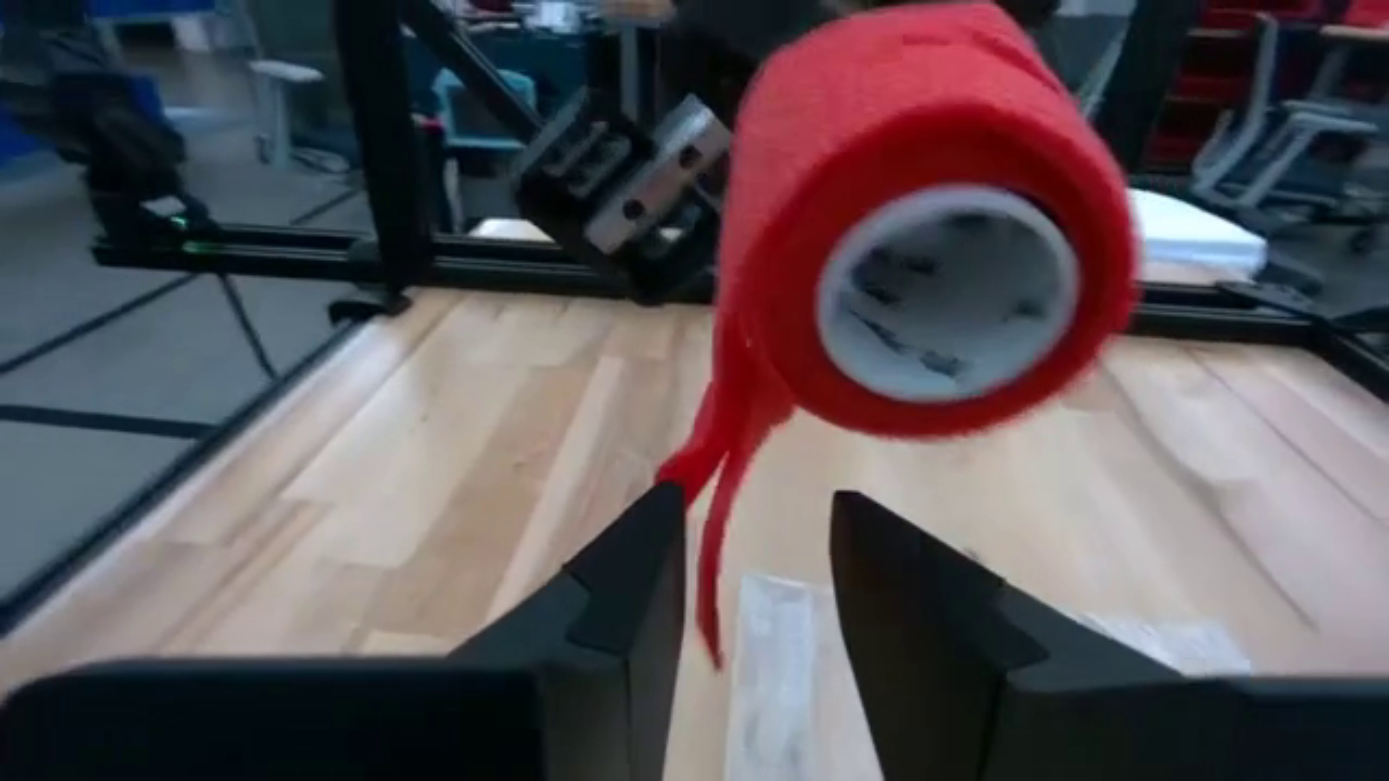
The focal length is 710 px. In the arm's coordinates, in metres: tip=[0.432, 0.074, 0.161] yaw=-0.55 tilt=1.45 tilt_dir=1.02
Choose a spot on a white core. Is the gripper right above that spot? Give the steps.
White core: at (951, 283)
Spot straight below the gripper: below the picture
Gap right in the picture: about 0.019 m
Gap up in the picture: about -0.007 m (measured parallel to the ground, though from here the point appears above the landing spot)
Picture right, in the arm's axes = (cos(yaw), sin(yaw)) = (cos(-0.55), sin(-0.55)) = (0.853, -0.523)
Picture up, in the arm's axes = (-sin(yaw), cos(yaw)) = (0.523, 0.853)
Move = gap right * picture right + gap up * picture up = 0.019 * (0.853, -0.523) + (-0.007) * (0.523, 0.853) = (0.013, -0.016) m
Goal = tip + move = (0.432, 0.074) + (0.013, -0.016) = (0.445, 0.058) m
Distance to move = sqrt(0.013^2 + (-0.016)^2) = 0.021 m
Lined up (within 0.02 m)? 0.021 >= 0.02, so no
